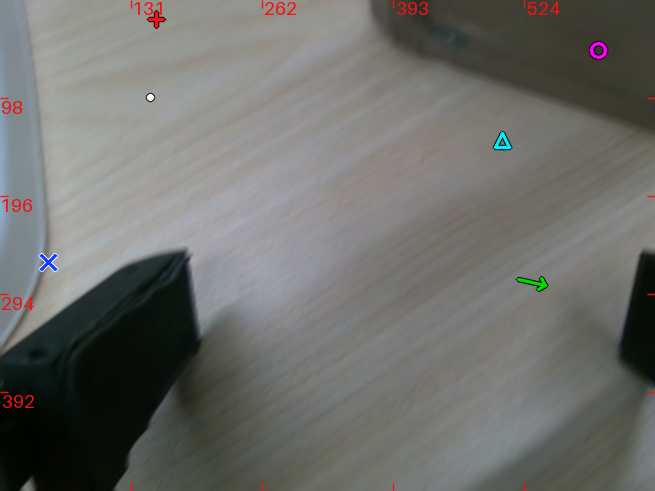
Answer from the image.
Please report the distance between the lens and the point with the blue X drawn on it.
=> 11.6 cm
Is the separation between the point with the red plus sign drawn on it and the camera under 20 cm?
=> yes
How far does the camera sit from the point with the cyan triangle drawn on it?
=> 11.9 cm
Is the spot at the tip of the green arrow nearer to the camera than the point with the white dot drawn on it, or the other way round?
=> the spot at the tip of the green arrow
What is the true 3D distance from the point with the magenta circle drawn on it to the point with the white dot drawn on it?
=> 13.8 cm
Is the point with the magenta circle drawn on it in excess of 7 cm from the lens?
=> yes
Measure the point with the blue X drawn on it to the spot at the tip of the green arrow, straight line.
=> 12.1 cm
